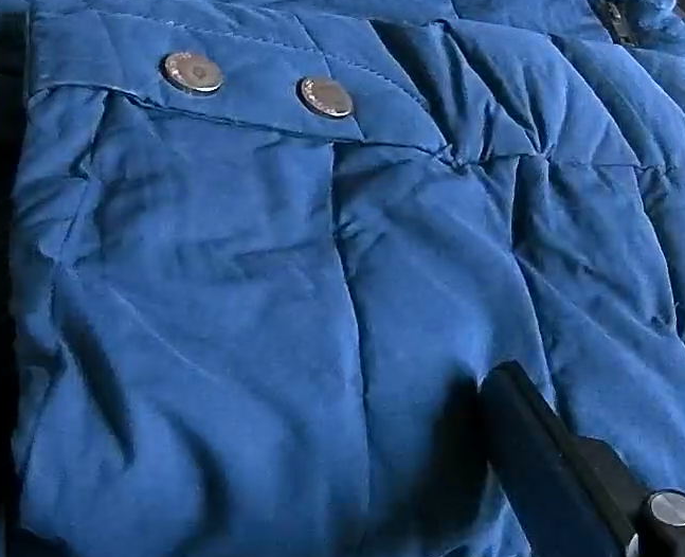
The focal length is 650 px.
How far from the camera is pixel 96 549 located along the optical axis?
0.285 ft

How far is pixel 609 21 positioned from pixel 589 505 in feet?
0.753

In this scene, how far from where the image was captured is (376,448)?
0.107m

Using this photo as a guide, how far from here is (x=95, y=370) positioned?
9.0cm

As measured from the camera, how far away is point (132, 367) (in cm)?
9.1

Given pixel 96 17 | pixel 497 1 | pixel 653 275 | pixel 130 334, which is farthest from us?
pixel 497 1

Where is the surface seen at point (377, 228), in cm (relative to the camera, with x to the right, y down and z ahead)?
(0.7, -1.0, 12.6)

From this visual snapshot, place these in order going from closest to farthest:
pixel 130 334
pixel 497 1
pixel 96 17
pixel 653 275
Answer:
pixel 130 334 < pixel 96 17 < pixel 653 275 < pixel 497 1

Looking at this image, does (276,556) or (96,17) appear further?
(96,17)

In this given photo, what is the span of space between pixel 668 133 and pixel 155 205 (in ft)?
0.518

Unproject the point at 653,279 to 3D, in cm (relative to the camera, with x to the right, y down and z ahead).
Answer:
(7.7, 0.2, 14.7)

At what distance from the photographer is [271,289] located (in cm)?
11.0

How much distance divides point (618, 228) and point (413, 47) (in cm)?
7.1

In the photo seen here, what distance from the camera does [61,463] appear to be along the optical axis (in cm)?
8.3

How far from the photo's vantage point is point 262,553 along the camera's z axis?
0.314ft

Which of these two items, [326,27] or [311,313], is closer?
[311,313]

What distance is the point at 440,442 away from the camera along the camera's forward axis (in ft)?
0.367

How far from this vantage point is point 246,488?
9.5cm

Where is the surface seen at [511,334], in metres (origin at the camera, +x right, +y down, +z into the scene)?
(0.034, 0.011, 0.126)

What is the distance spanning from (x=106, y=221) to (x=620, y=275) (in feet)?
0.374

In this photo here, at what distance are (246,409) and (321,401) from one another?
0.042 feet

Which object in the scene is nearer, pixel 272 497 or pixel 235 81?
pixel 272 497
